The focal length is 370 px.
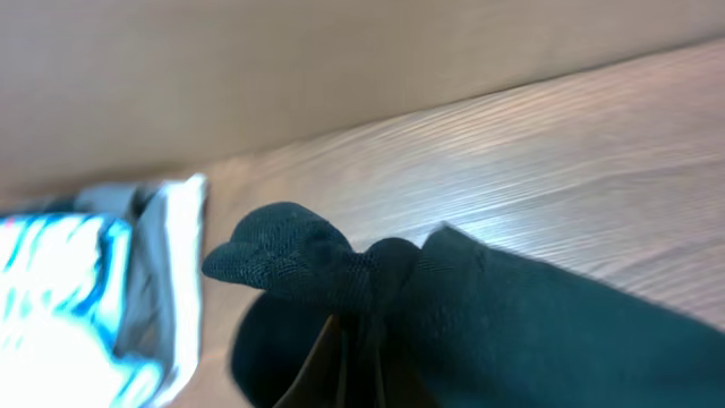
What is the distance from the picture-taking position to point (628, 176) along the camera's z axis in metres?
0.461

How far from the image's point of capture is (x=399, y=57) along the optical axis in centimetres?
40.6

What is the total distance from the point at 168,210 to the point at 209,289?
0.370 feet

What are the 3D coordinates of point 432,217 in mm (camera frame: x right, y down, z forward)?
(87, 15, 471)

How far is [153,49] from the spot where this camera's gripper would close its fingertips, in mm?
341

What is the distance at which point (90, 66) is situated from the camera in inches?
12.81

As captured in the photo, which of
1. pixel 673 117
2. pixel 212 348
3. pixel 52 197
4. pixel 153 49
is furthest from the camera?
pixel 52 197

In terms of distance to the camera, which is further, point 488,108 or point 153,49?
point 488,108

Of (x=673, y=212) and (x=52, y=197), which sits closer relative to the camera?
(x=673, y=212)

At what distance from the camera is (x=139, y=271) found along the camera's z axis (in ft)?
1.259

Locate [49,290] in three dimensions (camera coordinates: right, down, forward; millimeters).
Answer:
(-269, 73, 311)

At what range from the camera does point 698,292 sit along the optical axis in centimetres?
41.1

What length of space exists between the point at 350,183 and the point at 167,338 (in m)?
0.283

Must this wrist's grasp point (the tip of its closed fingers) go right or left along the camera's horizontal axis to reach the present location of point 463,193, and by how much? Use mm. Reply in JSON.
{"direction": "right", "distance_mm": 130}

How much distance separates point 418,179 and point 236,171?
25.7cm

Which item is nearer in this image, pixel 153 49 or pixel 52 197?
pixel 153 49

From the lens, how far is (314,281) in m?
0.097

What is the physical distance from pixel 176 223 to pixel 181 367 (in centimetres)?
16.9

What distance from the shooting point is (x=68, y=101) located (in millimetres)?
359

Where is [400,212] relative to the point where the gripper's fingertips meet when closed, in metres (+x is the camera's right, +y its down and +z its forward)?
(0.048, -0.024, 0.383)

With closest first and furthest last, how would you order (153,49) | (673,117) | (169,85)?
(153,49) → (169,85) → (673,117)

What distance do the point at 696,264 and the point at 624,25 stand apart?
29.6 cm

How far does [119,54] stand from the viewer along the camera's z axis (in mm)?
320

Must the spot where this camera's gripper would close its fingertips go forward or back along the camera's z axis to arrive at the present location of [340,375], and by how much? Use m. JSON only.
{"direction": "back", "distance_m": 0.031}

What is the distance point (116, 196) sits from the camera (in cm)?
40.5

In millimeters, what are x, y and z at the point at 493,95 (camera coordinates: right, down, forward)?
(182, -154, 518)

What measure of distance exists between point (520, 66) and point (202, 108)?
1.300 feet
